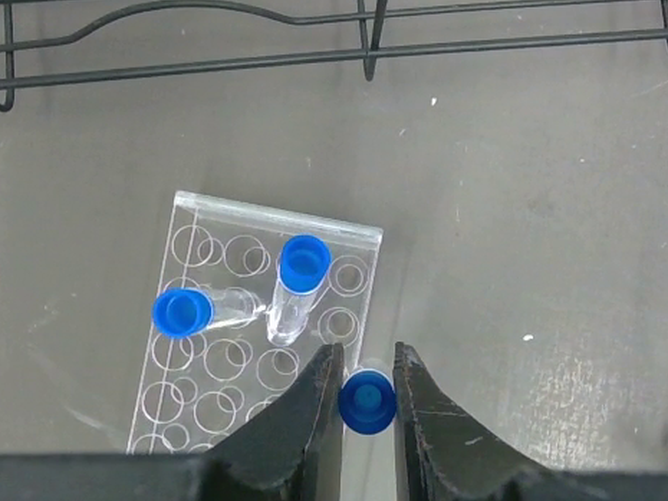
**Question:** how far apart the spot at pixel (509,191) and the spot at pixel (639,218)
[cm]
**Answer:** 5.7 centimeters

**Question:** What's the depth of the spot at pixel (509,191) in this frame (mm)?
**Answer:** 234 millimeters

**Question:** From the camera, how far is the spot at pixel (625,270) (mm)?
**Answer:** 229 millimeters

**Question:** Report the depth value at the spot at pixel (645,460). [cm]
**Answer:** 22.2 centimeters

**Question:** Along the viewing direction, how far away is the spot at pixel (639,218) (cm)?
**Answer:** 23.1 centimeters

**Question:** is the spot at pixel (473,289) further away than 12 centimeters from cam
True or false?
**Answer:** true

